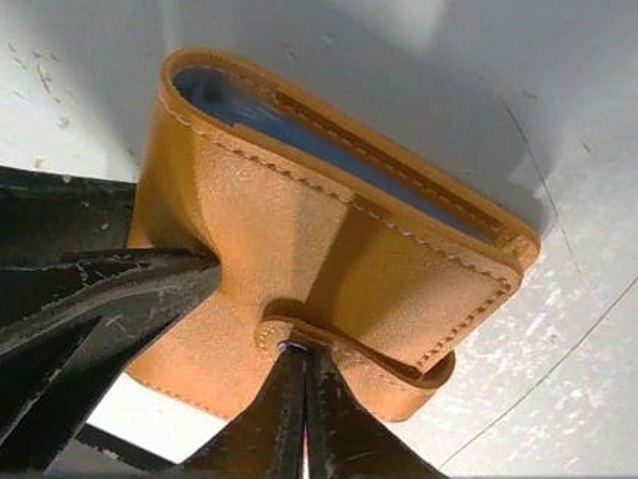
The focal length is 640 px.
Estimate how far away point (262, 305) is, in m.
0.14
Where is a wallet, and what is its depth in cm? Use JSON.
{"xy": [371, 256], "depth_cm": 11.9}
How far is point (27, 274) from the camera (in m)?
0.10
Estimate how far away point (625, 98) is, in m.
0.10
